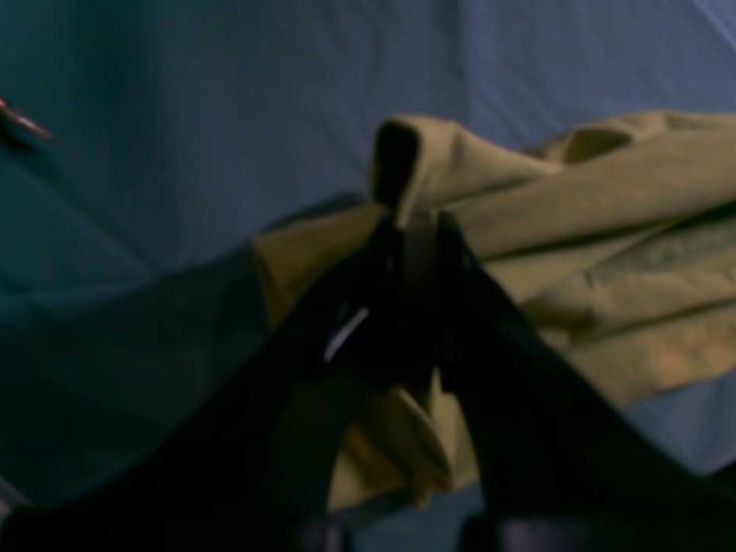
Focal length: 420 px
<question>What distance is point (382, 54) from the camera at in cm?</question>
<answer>Around 19.0 cm.</answer>
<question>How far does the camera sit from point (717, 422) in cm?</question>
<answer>Around 24.4 cm.</answer>
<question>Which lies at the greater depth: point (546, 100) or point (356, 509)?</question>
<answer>Point (546, 100).</answer>
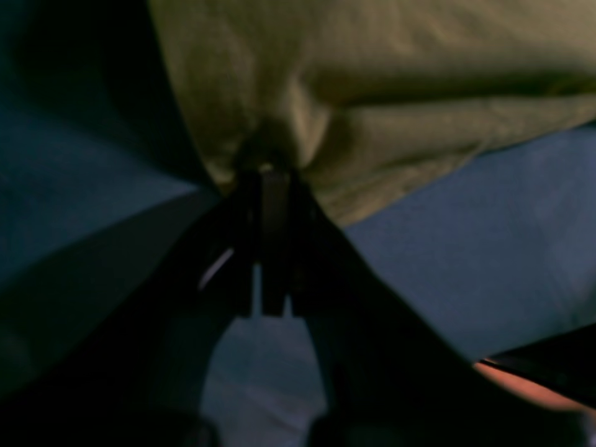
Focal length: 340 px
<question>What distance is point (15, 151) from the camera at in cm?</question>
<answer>Around 9.0 cm.</answer>
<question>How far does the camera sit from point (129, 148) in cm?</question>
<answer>Around 10.2 cm.</answer>
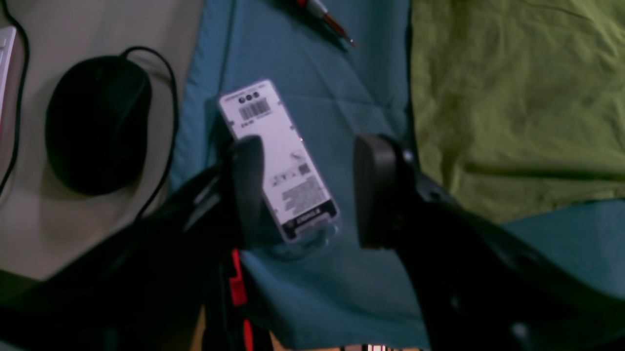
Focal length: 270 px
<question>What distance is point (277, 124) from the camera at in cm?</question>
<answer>Around 21.5 cm.</answer>
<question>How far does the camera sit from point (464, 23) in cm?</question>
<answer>Around 26.0 cm.</answer>
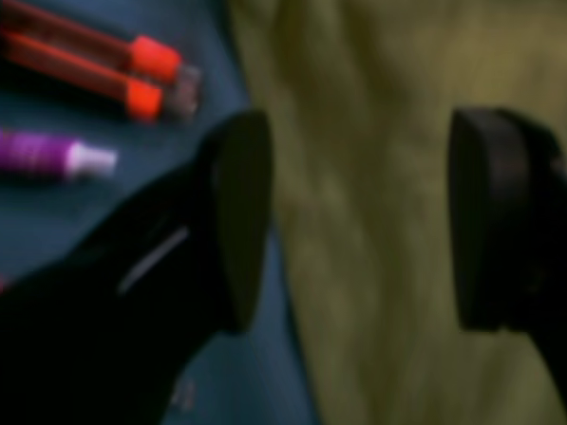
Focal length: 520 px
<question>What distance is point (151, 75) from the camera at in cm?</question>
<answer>Around 24.8 cm.</answer>
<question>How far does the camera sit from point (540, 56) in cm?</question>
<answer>Around 22.4 cm.</answer>
